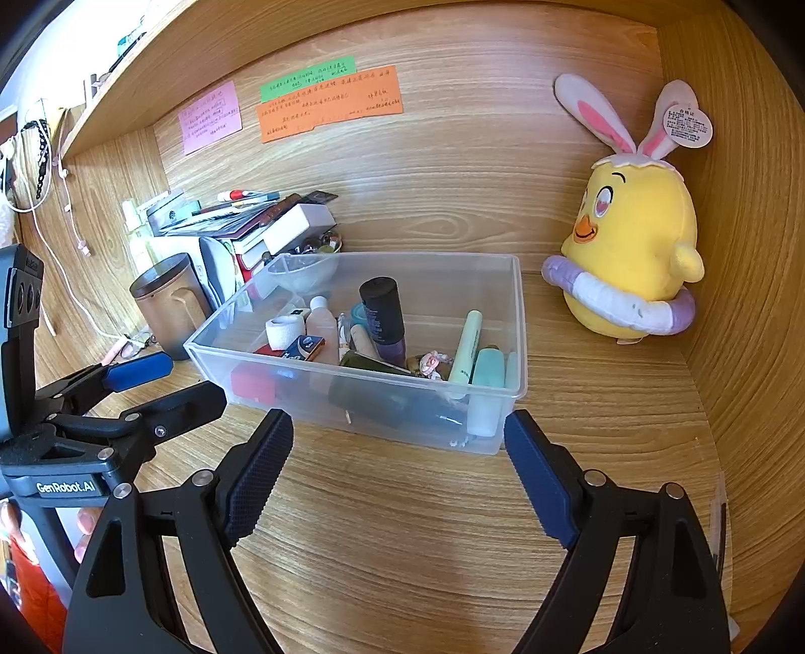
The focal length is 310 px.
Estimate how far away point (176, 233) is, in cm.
32.7
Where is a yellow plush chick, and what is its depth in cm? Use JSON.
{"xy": [629, 252], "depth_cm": 18.5}
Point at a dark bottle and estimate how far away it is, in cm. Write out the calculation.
Location: (385, 315)
Edges: (367, 326), (403, 320)
Apparent size = sqrt((403 - 367)^2 + (326 - 320)^2) = 36 px
True size: about 2.5 cm
Distance = focal length * true size / apparent size = 310 * 2.5 / 36 = 21.5 cm
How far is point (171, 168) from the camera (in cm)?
40.6
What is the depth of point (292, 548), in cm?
15.8
